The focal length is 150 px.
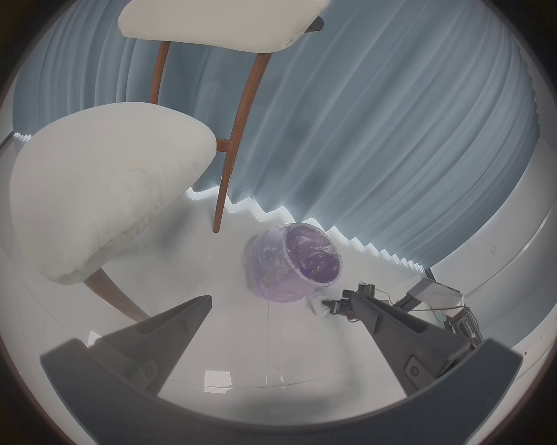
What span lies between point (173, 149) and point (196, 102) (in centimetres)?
48.7

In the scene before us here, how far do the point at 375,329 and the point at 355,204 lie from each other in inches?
32.71

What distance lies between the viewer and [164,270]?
0.437m

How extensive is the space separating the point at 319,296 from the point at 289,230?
377 millimetres

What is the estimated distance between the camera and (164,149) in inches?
6.35

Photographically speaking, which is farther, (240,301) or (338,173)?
(338,173)

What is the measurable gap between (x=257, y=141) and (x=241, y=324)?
0.662 metres

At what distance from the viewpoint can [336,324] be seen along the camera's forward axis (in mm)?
578

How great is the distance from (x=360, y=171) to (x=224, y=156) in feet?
2.276

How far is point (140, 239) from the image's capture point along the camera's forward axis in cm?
45.6

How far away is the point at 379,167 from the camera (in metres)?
0.633

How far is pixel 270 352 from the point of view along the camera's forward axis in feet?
1.351

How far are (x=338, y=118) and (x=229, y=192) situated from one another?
60.8 centimetres

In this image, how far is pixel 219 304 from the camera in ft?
1.492

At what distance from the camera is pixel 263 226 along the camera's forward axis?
0.797 meters

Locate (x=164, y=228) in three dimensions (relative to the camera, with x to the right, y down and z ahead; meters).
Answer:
(-0.473, 0.024, 0.534)

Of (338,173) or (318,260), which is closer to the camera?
(318,260)

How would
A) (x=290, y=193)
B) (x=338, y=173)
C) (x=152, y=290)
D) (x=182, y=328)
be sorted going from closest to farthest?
1. (x=182, y=328)
2. (x=152, y=290)
3. (x=338, y=173)
4. (x=290, y=193)

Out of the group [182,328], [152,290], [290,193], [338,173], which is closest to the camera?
[182,328]

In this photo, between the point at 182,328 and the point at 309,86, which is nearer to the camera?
the point at 182,328

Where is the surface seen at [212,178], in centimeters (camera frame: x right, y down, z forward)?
(-34.1, -23.3, 72.5)

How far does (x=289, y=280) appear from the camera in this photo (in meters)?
0.405

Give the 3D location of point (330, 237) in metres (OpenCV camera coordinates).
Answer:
(0.359, 0.097, 1.001)
